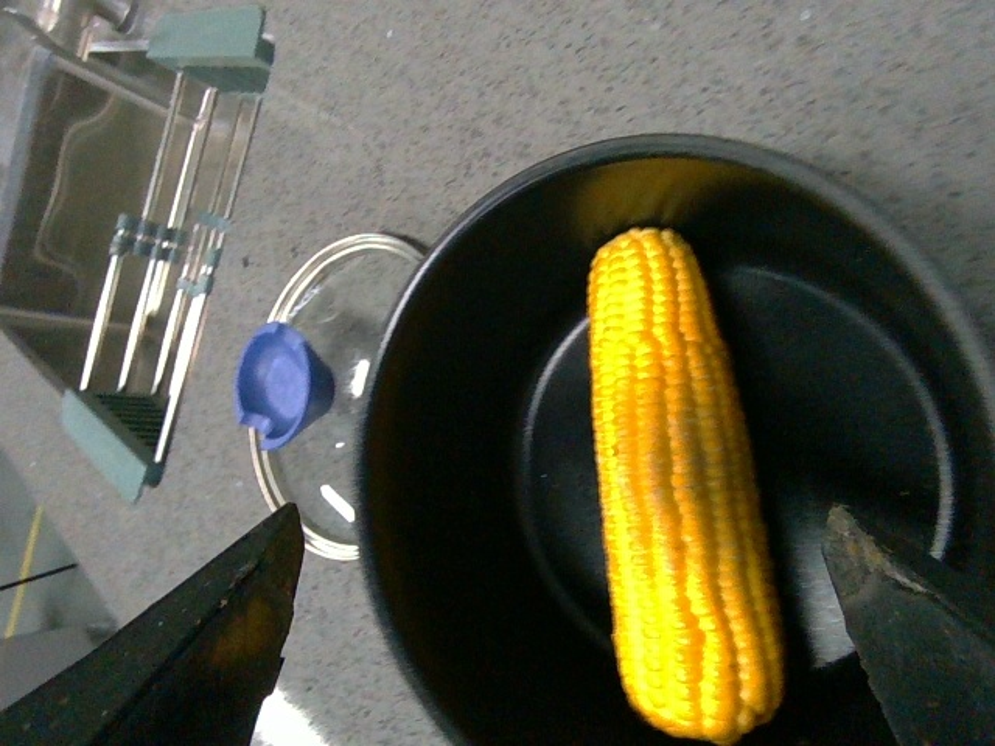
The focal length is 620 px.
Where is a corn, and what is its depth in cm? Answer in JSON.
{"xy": [675, 482], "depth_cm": 18.3}
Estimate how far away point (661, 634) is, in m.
0.178
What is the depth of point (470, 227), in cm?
18.7
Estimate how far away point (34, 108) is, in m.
0.759
